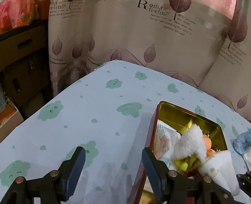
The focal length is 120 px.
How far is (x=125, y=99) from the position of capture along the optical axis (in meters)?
0.32

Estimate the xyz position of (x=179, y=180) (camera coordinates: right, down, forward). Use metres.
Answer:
(0.037, 0.049, 0.063)

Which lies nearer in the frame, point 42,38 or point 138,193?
point 138,193

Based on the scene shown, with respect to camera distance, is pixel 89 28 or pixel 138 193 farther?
pixel 89 28

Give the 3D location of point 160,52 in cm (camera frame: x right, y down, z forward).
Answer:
(14.5, -20.5, 46.5)

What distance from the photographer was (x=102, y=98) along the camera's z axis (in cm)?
29.9

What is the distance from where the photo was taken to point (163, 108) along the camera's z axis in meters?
0.26

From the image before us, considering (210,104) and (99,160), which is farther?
(210,104)

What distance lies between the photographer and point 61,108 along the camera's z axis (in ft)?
0.80

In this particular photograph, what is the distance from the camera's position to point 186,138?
15.1 centimetres

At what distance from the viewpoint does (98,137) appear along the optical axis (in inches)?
8.24

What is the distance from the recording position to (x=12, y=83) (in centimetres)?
46.0

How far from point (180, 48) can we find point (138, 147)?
0.41 metres

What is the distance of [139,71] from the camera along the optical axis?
18.69 inches

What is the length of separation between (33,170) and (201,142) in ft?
0.83

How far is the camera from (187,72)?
0.46m

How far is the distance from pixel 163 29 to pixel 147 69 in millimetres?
184

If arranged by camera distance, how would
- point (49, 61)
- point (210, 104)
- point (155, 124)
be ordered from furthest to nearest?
point (49, 61)
point (210, 104)
point (155, 124)

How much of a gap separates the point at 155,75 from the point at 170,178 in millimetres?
450

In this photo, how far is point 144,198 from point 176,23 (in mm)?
507

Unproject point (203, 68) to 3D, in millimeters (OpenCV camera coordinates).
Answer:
(319, -144, 418)

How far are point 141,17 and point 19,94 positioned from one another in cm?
75.0

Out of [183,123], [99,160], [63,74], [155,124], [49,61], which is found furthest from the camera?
[63,74]
